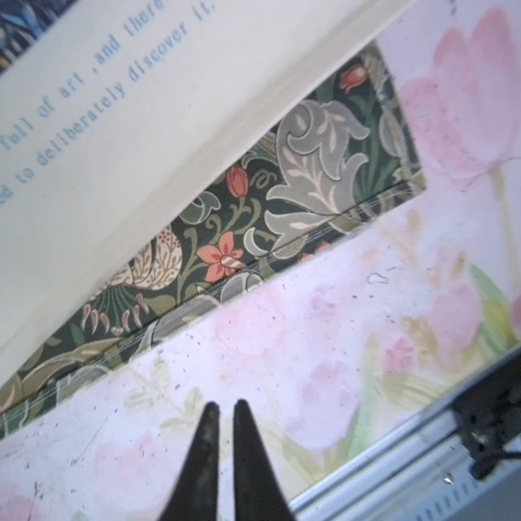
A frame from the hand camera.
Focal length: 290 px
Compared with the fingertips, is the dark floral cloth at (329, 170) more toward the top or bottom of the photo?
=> top
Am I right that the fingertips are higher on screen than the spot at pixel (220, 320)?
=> no
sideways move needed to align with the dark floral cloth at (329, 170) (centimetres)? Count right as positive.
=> 6.0
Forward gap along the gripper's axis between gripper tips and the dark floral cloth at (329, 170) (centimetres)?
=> 11.0
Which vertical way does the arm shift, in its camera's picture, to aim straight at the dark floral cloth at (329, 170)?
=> up
